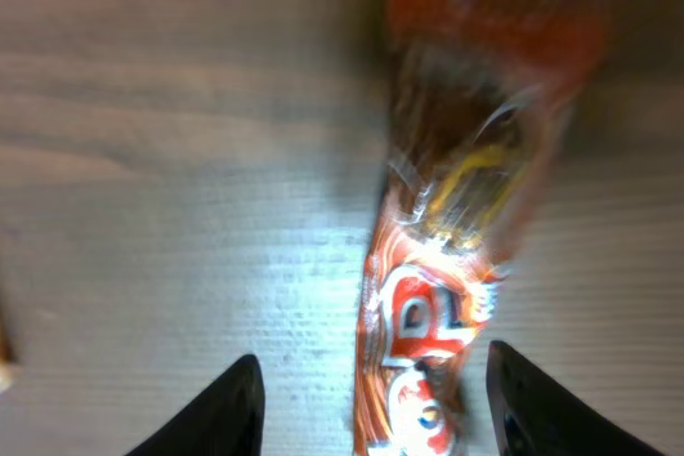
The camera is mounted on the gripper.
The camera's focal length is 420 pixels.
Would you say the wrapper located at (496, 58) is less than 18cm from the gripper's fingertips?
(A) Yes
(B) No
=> A
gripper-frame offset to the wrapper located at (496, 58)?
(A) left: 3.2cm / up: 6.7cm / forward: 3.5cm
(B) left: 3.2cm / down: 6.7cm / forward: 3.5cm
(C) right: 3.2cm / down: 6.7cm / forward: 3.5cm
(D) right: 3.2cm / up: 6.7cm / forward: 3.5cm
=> D
